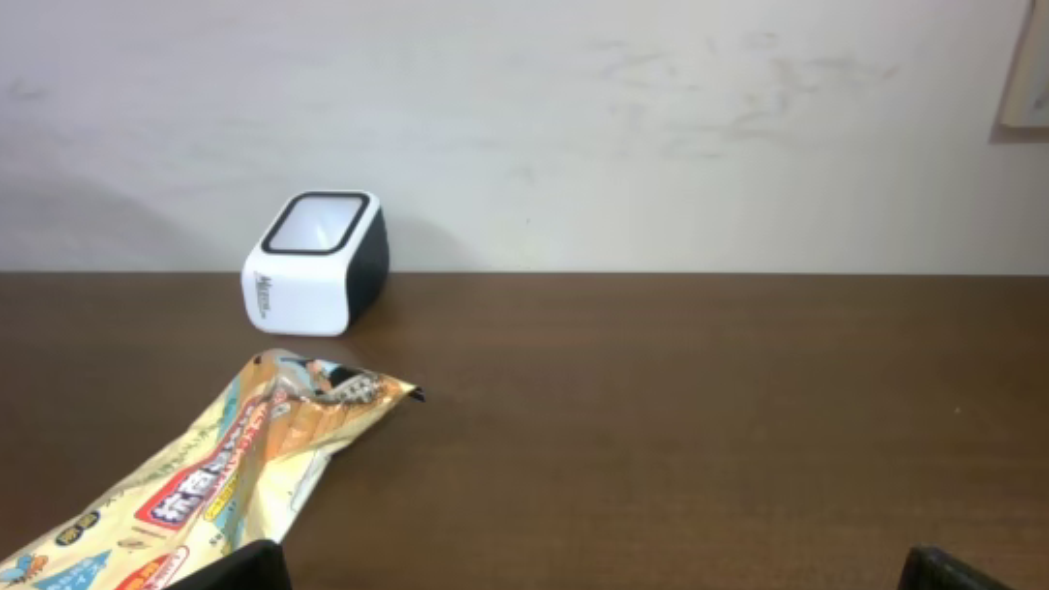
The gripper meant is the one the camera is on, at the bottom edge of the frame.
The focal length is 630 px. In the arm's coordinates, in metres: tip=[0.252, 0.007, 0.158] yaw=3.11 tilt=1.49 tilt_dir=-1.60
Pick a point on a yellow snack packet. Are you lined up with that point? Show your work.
Yellow snack packet: at (211, 486)
Spot straight below the gripper: below the picture
Gap right in the picture ≈ -0.195 m
Gap up in the picture ≈ 0.172 m
Picture right, in the arm's axes = (cos(yaw), sin(yaw)) = (cos(3.11), sin(3.11)) = (-1.000, 0.032)
Picture up, in the arm's axes = (-sin(yaw), cos(yaw)) = (-0.032, -1.000)
Move = gap right × picture right + gap up × picture up = -0.195 × (-1.000, 0.032) + 0.172 × (-0.032, -1.000) = (0.189, -0.178) m
Goal = tip + move = (0.252, 0.007) + (0.189, -0.178) = (0.441, -0.171) m
Distance to move = √(0.189² + (-0.178)²) = 0.260 m
Lined up (within 0.02 m)? 0.260 ≥ 0.02, so no
